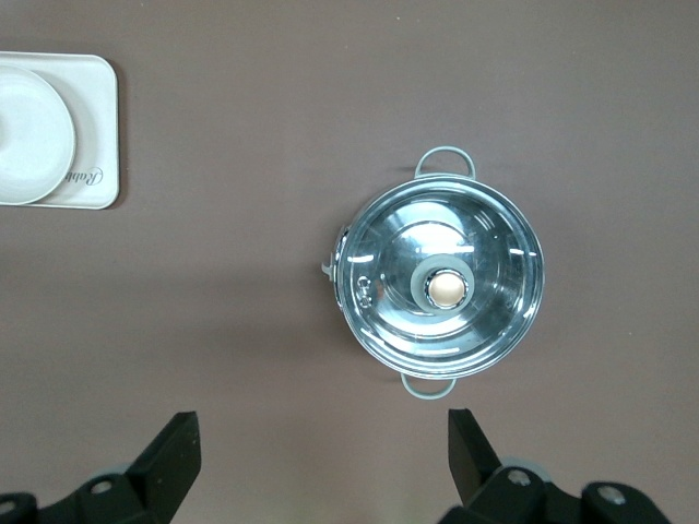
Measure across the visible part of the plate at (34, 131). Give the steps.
Physical span ≈ 18.3 cm
Edges: (38, 74), (38, 200)
Span in pixels = 200 - 74 = 126 px
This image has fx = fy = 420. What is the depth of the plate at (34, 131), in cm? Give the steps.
Distance = focal length × physical span / span in pixels = 420 × 18.3 / 126 = 61.0 cm
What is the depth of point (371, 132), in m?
0.605
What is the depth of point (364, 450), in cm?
66.6
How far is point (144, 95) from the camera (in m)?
0.615
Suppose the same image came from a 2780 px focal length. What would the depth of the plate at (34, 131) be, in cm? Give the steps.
Distance = focal length × physical span / span in pixels = 2780 × 18.3 / 126 = 403.8 cm
